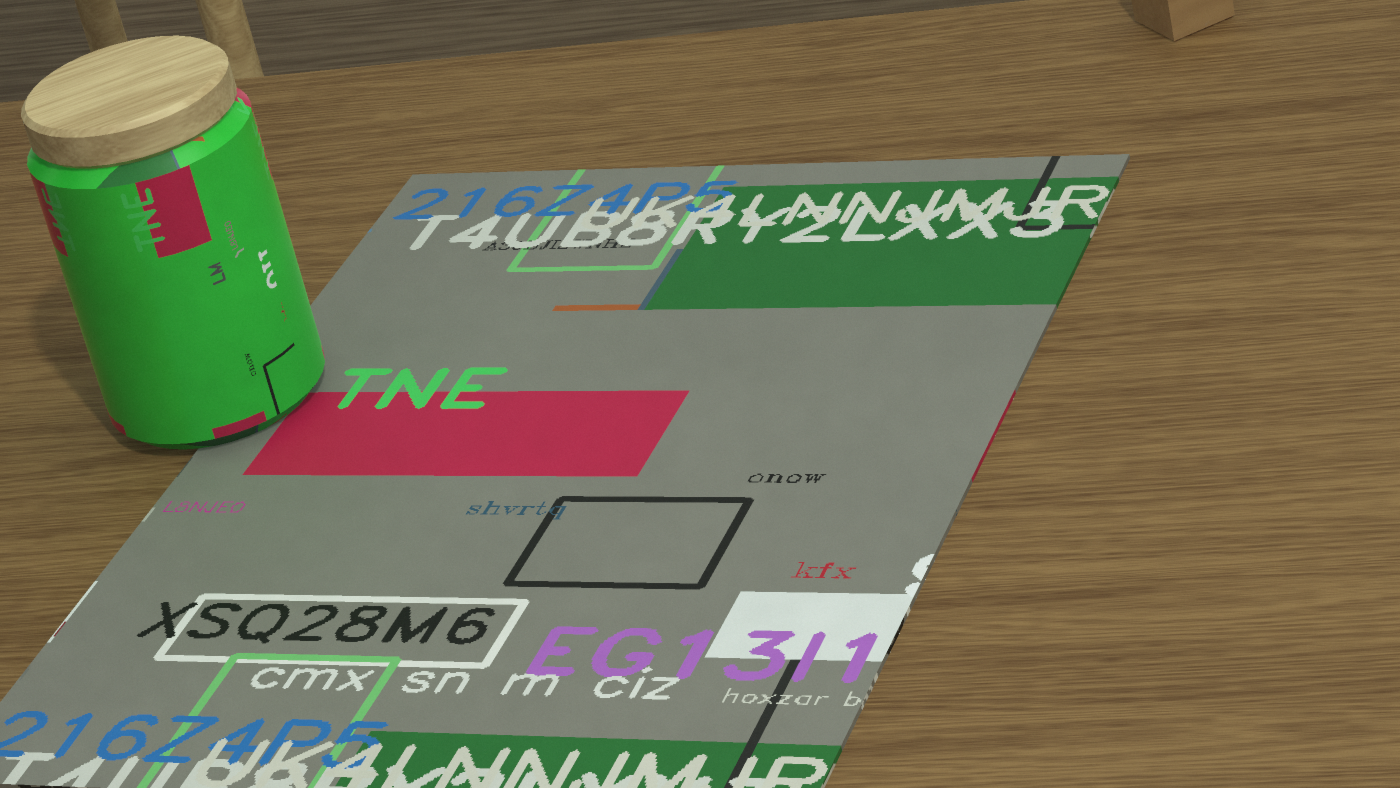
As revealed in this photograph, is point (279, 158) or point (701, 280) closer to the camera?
point (701, 280)

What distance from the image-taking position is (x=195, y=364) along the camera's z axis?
1351 mm

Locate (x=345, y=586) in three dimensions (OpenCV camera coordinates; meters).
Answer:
(-0.115, 0.063, 1.273)

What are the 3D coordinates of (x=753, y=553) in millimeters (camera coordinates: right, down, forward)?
(17, 51, 1239)

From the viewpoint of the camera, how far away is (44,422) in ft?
4.656

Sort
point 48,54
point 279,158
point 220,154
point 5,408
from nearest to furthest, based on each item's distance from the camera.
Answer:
point 220,154 < point 5,408 < point 279,158 < point 48,54

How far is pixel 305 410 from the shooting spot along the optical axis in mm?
1382

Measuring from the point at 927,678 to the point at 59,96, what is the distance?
38.6 cm

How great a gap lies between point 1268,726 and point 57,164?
470mm

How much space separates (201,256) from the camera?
133.4cm

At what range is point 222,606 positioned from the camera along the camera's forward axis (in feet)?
4.193

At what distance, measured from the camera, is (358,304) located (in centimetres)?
144.4

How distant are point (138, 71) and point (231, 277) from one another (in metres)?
0.078

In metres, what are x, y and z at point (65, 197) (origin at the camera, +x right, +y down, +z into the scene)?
(-0.215, -0.067, 1.326)

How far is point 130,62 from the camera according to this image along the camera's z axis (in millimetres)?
1354

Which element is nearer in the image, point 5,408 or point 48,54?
point 5,408

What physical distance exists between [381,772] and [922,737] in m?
0.166

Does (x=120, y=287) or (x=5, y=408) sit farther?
(x=5, y=408)

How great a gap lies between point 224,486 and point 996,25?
386mm

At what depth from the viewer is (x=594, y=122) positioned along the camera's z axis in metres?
1.542

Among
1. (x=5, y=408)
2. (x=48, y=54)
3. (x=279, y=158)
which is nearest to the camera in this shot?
(x=5, y=408)

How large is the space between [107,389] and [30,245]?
0.195 m

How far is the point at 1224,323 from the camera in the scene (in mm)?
1306
